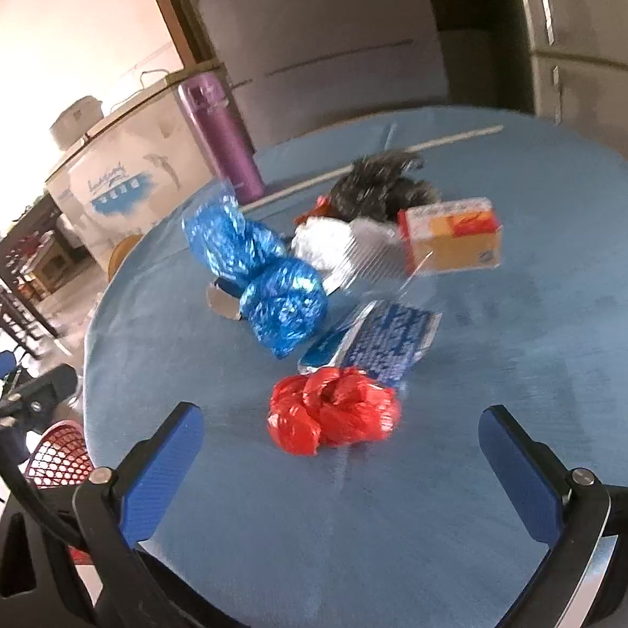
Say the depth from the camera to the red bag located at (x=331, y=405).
18.5 cm
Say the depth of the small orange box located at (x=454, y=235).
25.0 cm
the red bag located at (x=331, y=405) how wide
4.9 cm
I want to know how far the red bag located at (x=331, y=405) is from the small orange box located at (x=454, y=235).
16.2 cm
